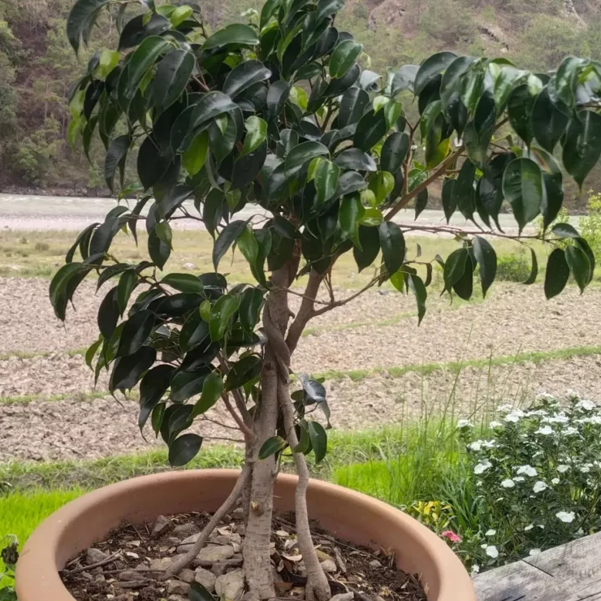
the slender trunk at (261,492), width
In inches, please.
That'd be about 1.0 in.
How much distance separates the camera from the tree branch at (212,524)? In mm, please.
Estimated at 1126 mm.
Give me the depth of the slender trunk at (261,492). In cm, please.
I'd say 113.8 cm.
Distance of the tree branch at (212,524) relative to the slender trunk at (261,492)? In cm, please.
About 5.8 cm, straight-line.
